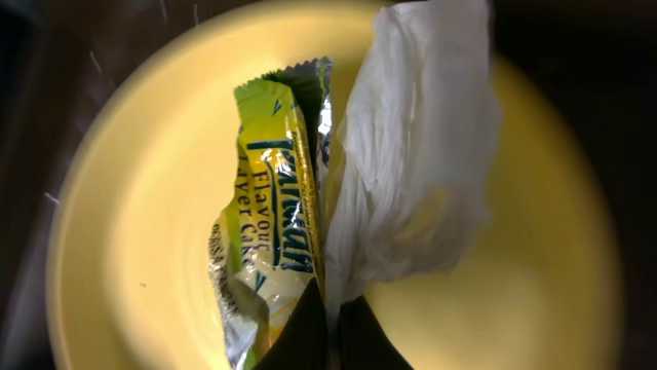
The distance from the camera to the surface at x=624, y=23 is 13.6 cm.
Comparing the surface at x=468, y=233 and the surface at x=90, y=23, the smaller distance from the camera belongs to the surface at x=468, y=233.
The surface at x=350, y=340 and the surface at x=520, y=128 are 11.8 cm apart.
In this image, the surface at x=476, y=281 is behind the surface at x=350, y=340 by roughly 7.0 cm.
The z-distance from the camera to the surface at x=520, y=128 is 13.7 cm.
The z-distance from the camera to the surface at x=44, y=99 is 15.8 cm.
